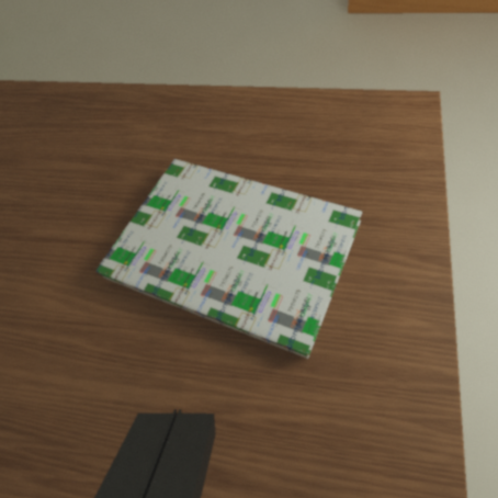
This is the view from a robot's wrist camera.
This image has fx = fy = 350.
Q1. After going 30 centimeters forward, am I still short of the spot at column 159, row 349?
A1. No.

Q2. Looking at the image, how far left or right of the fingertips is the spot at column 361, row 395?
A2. 10.4 centimeters right.

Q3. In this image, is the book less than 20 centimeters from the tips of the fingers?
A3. No.

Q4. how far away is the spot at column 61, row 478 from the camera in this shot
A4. 31.0 centimeters.

